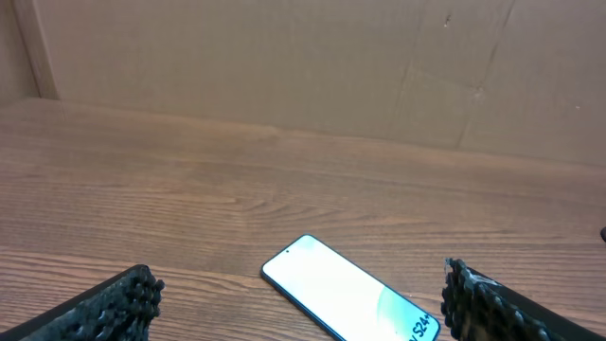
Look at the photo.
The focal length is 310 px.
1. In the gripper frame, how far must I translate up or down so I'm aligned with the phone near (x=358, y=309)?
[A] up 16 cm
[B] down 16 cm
B
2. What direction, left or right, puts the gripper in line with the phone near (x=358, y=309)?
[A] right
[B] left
A
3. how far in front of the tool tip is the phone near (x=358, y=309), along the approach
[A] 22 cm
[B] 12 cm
B
